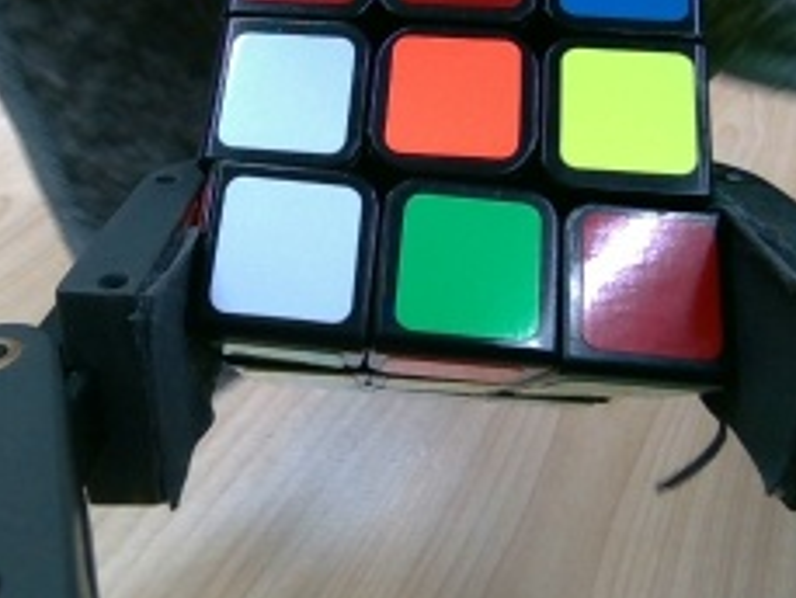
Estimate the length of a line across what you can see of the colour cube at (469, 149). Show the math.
Real size ≈ 5.9 cm
Endpoints: (206, 142), (707, 157)
Size in pixels = √((707 - 206)² + (157 - 142)²) = 501 px
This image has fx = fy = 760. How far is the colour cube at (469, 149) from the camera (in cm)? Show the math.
Distance from the camera = focal length × real size / size in pixels = 760 × 5.9 / 501 = 9.0 cm
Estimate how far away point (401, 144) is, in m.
0.089
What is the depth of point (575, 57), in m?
0.089
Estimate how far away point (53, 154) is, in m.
0.135
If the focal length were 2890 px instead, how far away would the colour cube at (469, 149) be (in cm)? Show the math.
Distance from the camera = focal length × real size / size in pixels = 2890 × 5.9 / 501 = 34.0 cm
